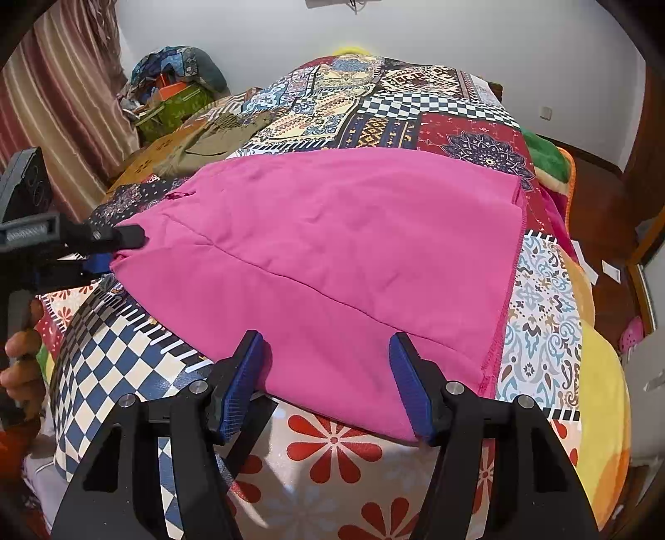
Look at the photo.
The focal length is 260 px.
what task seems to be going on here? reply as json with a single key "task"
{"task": "folding or spreading out a piece of fabric on a bed"}
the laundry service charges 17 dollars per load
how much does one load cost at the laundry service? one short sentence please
one load costs 17 dollars.
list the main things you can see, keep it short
bed, patchwork bedspread, pink cloth, black grippers, striped curtain, hand
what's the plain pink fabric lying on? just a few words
a patterned patchwork bedspread
Roughly how far is the point at (355, 411) from the point at (240, 374) in the actual scene?
48mm
Depth reading at the point at (246, 363)?
88mm
Depth order question: does the spot @ (333, 258) come after the point at (240, 374) going away from the camera? Answer yes or no.
yes
